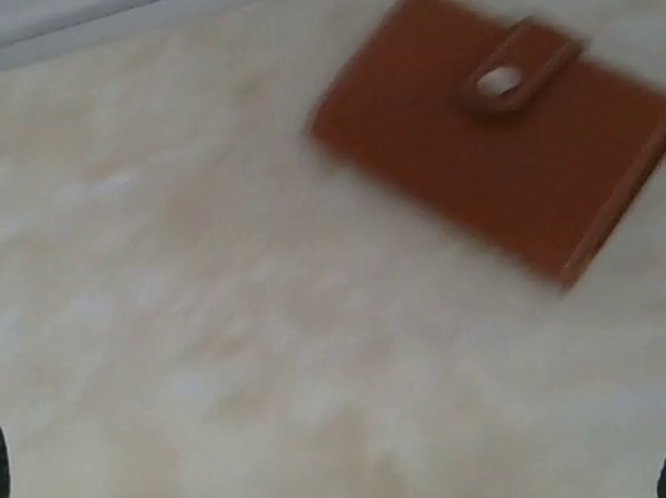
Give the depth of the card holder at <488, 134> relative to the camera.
It's 9.1 in away.
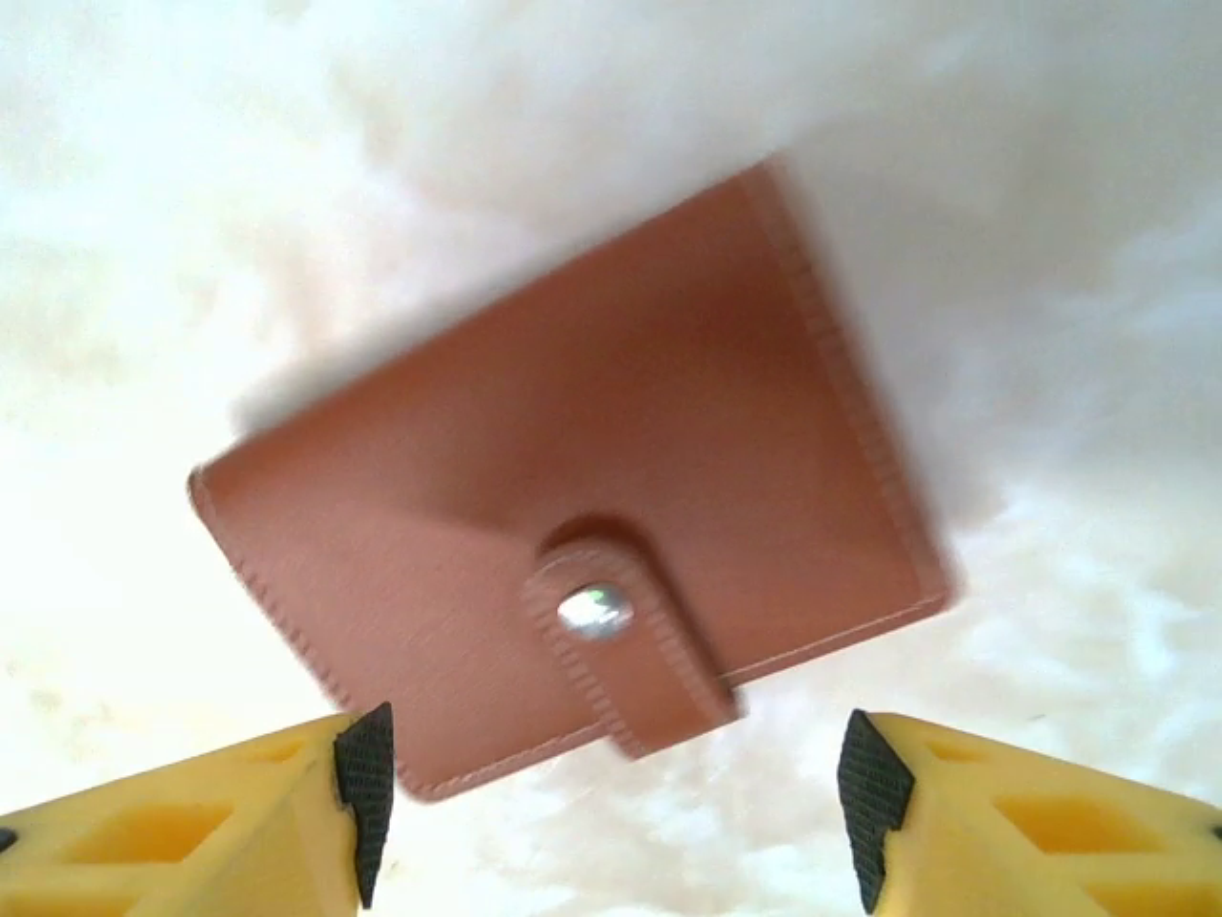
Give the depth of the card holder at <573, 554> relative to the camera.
It's 4.6 in away.
